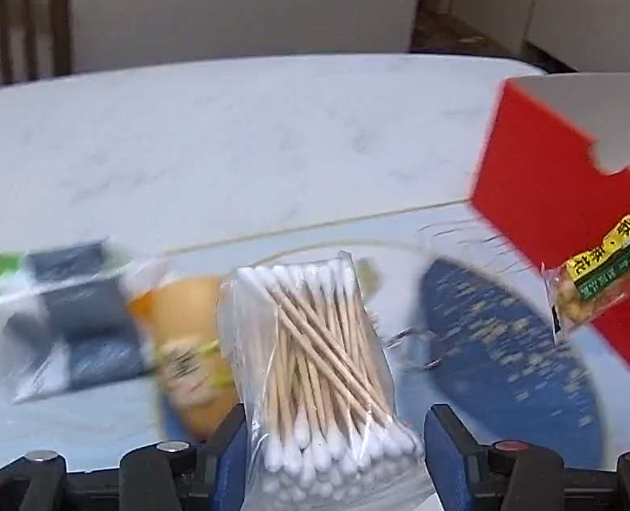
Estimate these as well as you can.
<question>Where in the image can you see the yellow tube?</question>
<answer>not found</answer>
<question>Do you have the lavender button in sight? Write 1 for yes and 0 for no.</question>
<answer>0</answer>
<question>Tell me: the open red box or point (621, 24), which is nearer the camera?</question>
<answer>the open red box</answer>
